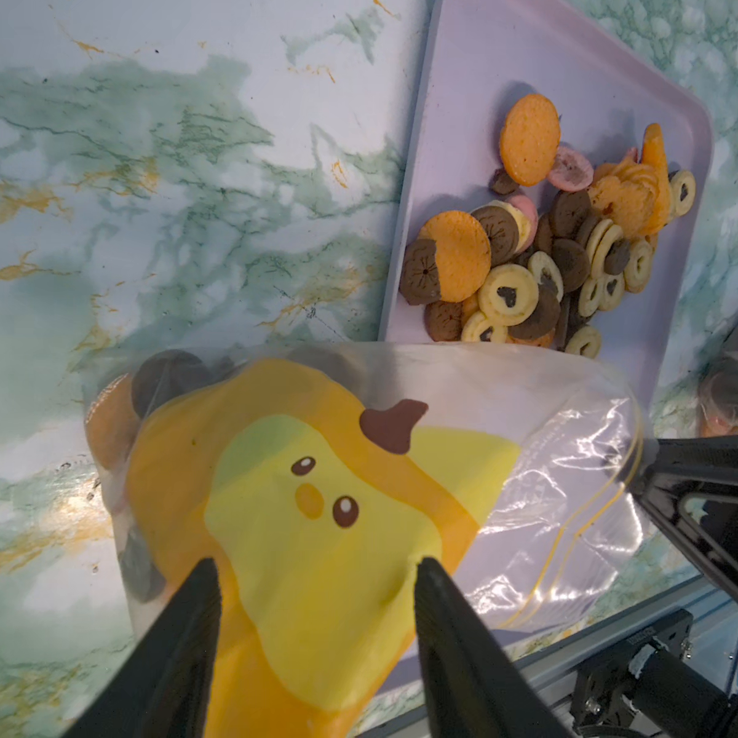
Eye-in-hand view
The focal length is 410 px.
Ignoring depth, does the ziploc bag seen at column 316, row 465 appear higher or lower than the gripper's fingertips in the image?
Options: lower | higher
higher
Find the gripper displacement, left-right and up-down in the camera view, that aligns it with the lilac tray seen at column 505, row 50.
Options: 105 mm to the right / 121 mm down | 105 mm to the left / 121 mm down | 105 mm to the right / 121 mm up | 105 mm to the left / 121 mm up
105 mm to the right / 121 mm up
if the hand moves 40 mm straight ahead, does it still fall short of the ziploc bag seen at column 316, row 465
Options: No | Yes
No
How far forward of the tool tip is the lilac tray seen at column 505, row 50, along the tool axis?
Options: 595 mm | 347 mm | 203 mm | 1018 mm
203 mm
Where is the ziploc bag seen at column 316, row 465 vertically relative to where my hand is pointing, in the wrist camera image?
11 mm up
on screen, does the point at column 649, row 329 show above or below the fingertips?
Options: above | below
above
